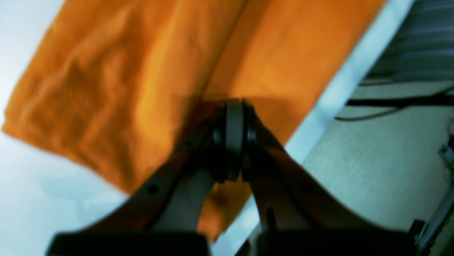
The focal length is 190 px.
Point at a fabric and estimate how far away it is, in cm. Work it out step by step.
Location: (137, 59)
Edge pixels: (11, 96), (318, 96)
Apparent size = 318 - 11 = 307 px
True size ~ 20.0 cm
Depth = focal length * true size / apparent size = 190 * 20.0 / 307 = 12.4 cm
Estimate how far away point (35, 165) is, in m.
0.13
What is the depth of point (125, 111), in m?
0.13
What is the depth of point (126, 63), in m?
0.12
